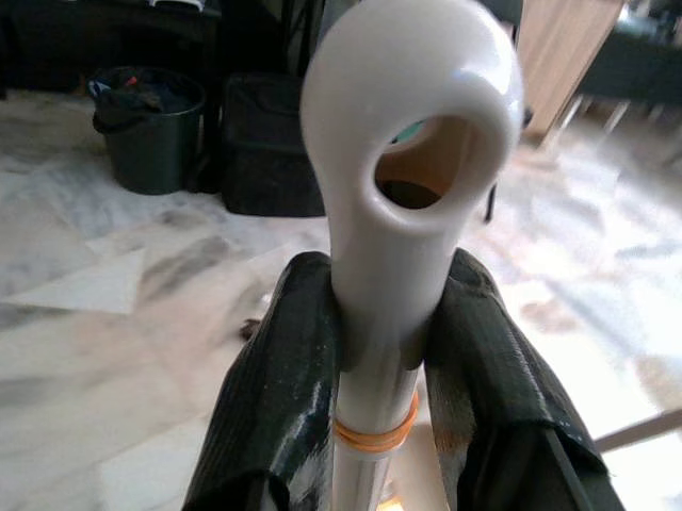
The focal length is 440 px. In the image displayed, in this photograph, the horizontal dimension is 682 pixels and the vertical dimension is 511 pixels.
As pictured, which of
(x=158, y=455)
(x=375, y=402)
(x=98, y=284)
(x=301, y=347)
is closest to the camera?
(x=301, y=347)

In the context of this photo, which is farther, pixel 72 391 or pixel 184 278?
pixel 184 278

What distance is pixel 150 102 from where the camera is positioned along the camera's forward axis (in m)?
1.094

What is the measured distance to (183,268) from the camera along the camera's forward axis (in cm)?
107.6

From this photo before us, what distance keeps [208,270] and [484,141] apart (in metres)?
1.095

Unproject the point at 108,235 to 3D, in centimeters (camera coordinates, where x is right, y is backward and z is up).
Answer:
(-59.6, -109.6, 4.6)

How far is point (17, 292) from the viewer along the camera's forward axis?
3.034 ft

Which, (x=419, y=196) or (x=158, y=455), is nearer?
(x=419, y=196)

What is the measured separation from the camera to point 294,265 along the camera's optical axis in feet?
0.294

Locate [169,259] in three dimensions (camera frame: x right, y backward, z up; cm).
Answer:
(-43.6, -108.9, -1.3)

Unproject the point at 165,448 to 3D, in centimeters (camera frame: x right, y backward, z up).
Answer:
(-33.1, -80.2, -36.2)

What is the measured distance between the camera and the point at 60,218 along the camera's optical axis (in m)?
1.099

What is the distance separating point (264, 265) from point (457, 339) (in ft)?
3.633

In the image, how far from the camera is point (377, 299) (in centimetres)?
7.4

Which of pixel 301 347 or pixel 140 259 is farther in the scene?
pixel 140 259

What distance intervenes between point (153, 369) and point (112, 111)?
649 millimetres

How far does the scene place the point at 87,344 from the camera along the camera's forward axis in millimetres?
885

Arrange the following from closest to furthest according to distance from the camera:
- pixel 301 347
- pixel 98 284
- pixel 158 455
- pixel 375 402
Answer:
1. pixel 301 347
2. pixel 375 402
3. pixel 158 455
4. pixel 98 284

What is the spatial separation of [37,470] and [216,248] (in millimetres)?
593

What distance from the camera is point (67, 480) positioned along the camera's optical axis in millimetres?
765

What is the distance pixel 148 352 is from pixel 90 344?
0.117 meters

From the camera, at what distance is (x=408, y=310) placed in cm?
7.6

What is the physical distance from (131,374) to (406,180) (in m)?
0.939
